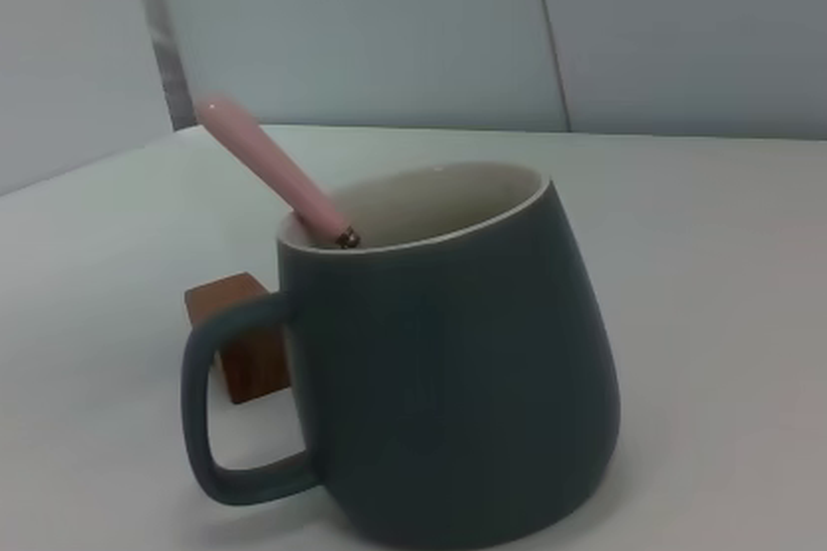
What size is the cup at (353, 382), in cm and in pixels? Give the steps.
Actual size: about 11.9 cm
Edge pixels: (183, 425), (600, 320)
Apparent size = sqrt((600 - 183)^2 + (425 - 320)^2) = 430 px
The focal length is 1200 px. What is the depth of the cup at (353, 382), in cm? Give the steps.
Depth = focal length * actual size / apparent size = 1200 * 11.9 / 430 = 33.2 cm
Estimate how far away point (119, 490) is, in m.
0.41
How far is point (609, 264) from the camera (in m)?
0.51
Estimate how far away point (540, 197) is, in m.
0.32
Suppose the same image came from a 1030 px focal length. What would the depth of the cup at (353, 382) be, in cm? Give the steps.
Depth = focal length * actual size / apparent size = 1030 * 11.9 / 430 = 28.5 cm
